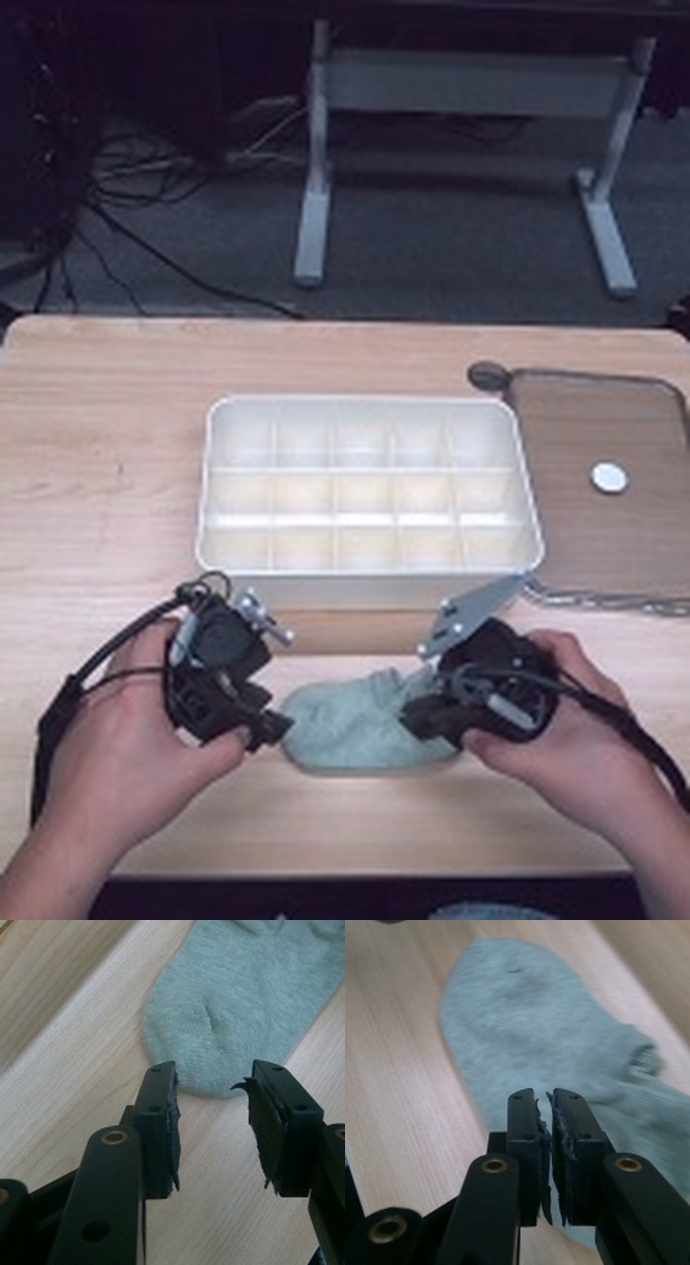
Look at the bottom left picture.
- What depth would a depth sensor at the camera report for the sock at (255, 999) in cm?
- around 14.1 cm
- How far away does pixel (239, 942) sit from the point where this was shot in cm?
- around 15.1 cm
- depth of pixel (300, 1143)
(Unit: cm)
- around 7.8 cm
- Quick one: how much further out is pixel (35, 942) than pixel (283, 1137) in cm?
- around 7.1 cm
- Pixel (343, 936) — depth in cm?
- around 16.3 cm
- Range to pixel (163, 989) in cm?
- around 14.4 cm
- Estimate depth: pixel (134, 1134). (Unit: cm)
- around 7.6 cm
